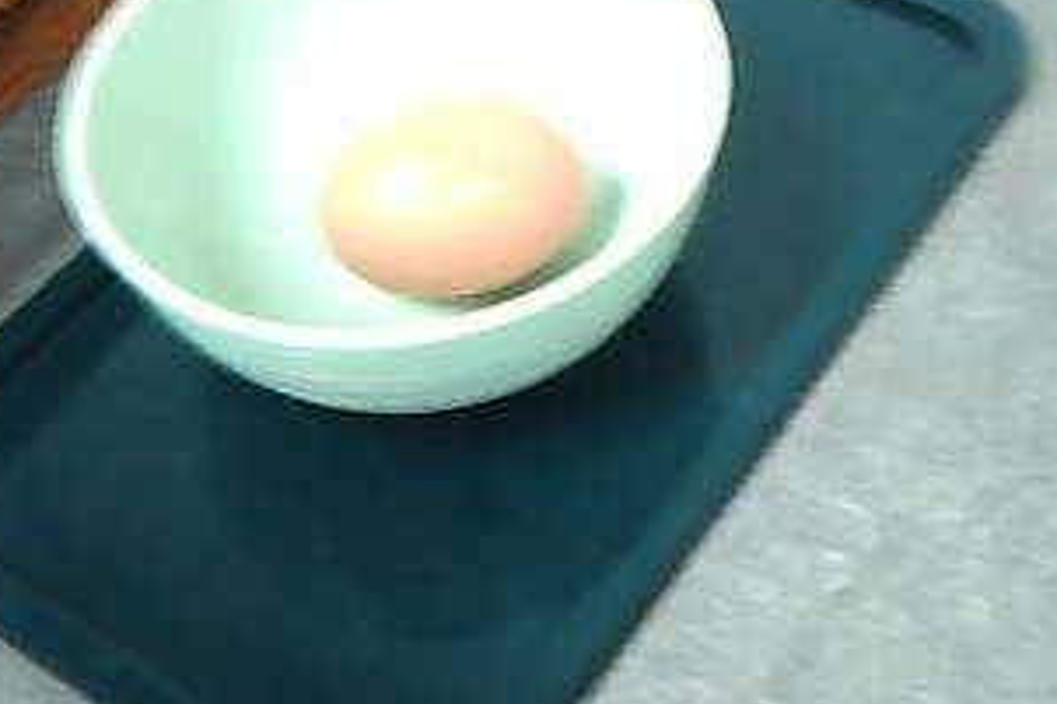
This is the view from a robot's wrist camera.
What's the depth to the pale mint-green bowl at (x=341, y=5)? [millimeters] 352 millimeters.
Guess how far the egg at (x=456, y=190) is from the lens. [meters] 0.324 meters.
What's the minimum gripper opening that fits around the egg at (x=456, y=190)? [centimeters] 5.6 centimeters.
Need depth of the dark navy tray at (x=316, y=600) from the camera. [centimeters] 32.3 centimeters.
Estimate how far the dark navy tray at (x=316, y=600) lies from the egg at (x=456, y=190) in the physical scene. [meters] 0.089 meters.
